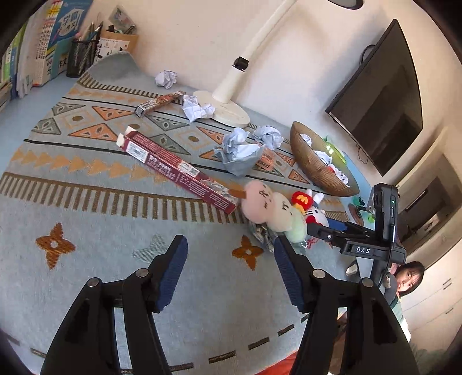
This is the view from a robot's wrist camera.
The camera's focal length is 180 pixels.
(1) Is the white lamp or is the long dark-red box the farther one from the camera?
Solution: The white lamp.
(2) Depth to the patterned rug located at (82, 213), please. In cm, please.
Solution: About 12.2 cm.
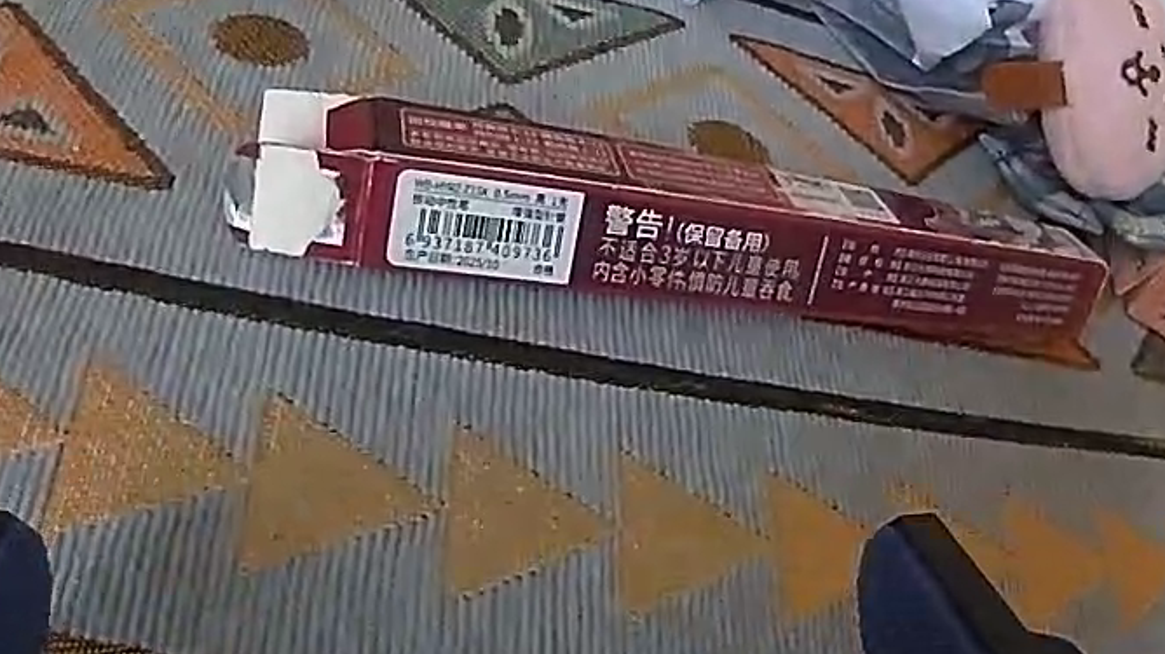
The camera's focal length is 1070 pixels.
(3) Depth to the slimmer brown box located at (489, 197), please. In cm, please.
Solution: About 17.1 cm.
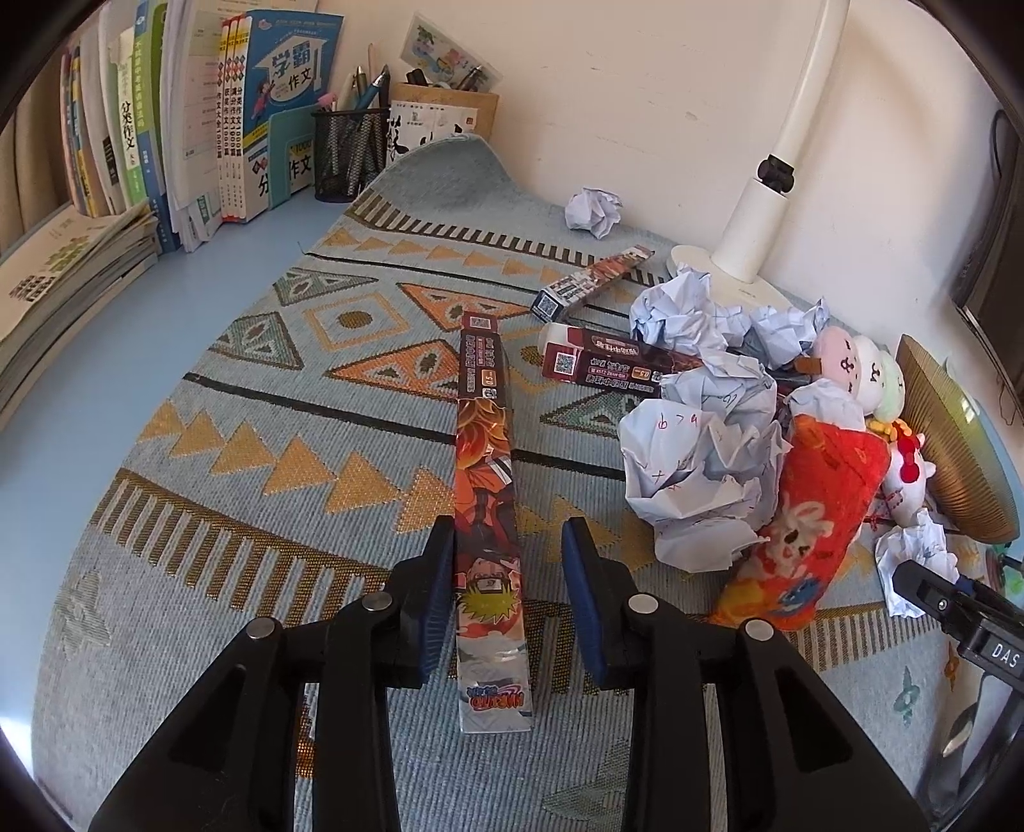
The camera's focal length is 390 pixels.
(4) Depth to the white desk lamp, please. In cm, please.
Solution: About 28.2 cm.
